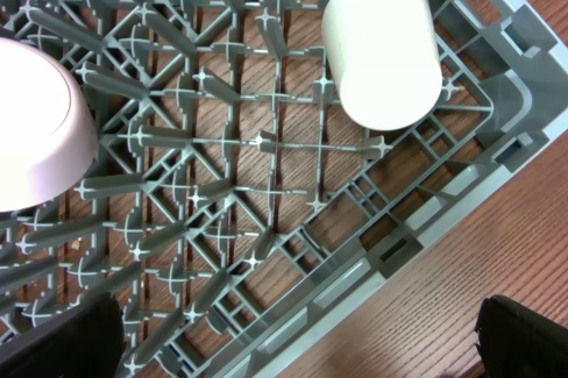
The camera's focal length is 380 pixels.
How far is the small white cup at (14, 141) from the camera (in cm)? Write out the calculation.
Physical span: about 11.1 cm
Endpoints: (14, 41), (14, 208)
Span in the image = 208 - 41 = 167 px
Depth = focal length * physical span / span in the image = 380 * 11.1 / 167 = 25.3 cm
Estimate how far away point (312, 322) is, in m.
0.232
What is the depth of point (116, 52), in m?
0.317
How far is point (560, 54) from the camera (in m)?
0.211
